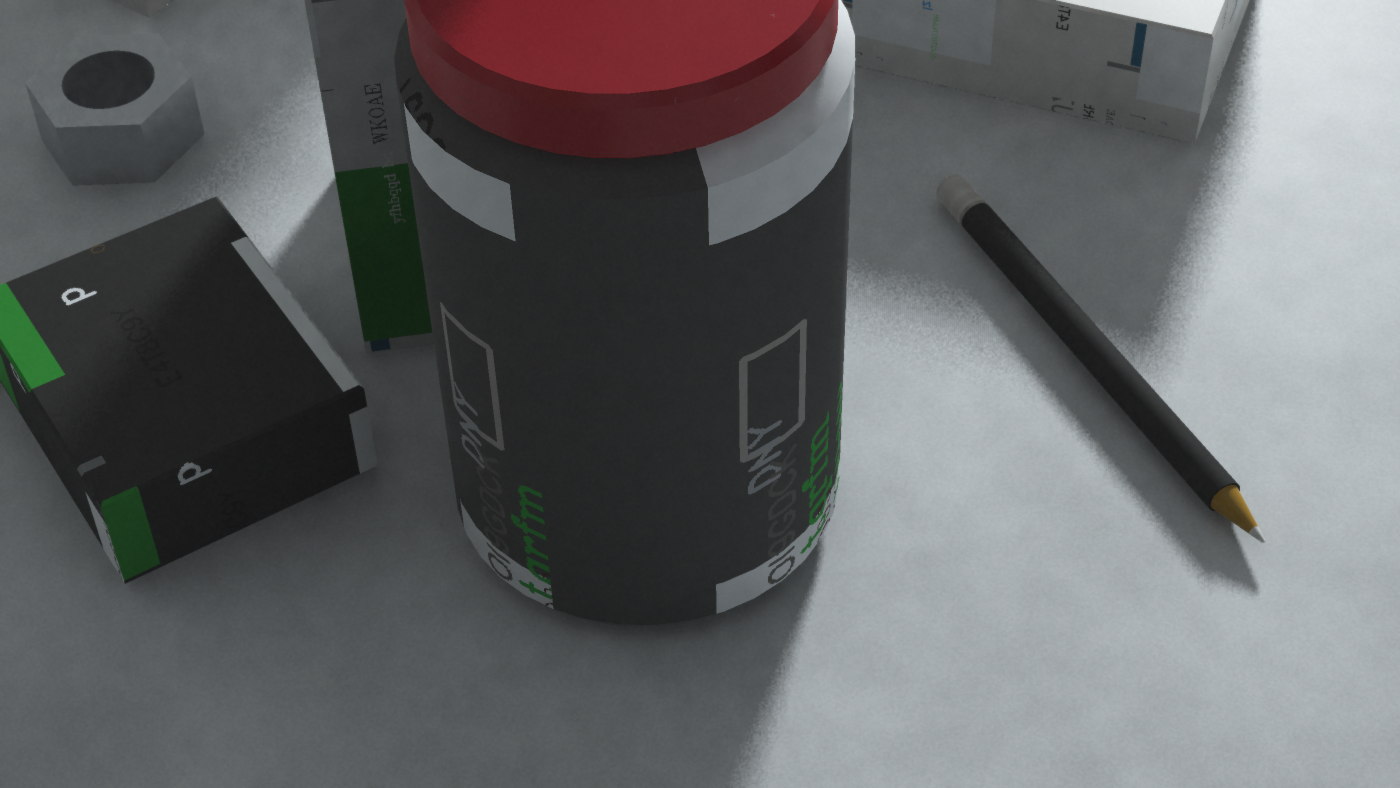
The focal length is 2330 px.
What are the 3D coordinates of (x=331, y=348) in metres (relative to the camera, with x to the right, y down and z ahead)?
(-0.085, -0.011, 0.540)

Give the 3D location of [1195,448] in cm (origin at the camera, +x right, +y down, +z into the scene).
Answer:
(11.5, 1.3, 54.0)

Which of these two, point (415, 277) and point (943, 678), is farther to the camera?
point (415, 277)

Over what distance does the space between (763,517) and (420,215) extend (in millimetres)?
100

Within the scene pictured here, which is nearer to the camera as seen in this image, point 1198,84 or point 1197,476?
point 1197,476

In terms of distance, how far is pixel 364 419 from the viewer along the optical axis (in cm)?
53.9

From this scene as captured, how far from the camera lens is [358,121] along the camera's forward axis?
52.5 centimetres

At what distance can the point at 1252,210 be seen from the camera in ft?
2.00

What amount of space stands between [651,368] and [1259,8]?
11.56 inches

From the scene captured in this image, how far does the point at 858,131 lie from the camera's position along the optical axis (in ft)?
2.08

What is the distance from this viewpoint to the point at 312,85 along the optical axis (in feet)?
2.13

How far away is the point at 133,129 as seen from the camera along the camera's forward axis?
2.001ft

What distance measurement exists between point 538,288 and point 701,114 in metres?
0.05

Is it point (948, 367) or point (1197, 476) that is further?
point (948, 367)

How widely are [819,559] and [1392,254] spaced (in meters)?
0.18

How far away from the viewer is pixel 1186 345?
575 millimetres

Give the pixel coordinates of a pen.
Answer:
[1098,354]

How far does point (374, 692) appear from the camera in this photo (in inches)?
19.95
